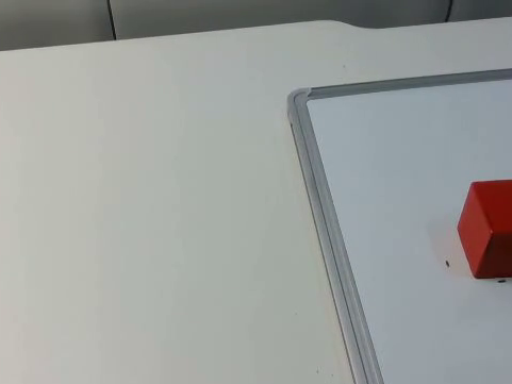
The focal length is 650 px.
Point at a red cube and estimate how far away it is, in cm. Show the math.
Pixel: (494, 218)
Endpoints: (493, 181), (493, 277)
Size in the image = 277 - 181 = 96 px
Physical size ~ 6.7 cm
Distance = focal length * physical size / size in the image = 650 * 6.7 / 96 = 45.4 cm
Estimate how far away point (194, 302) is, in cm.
48.3
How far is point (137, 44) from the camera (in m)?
0.73
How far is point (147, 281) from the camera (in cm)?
50.0
